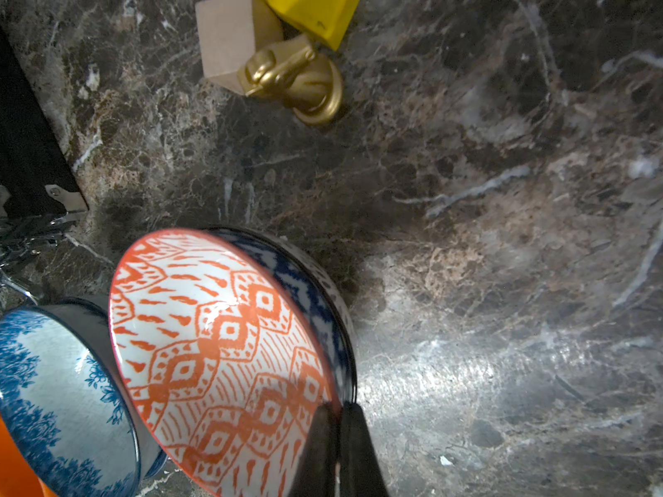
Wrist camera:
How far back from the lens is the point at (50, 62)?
Its depth is about 21.2 centimetres.
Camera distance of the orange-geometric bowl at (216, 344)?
The camera is 14.9 centimetres from the orange-geometric bowl at (216, 344).
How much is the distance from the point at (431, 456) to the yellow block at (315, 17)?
About 23.1 centimetres.
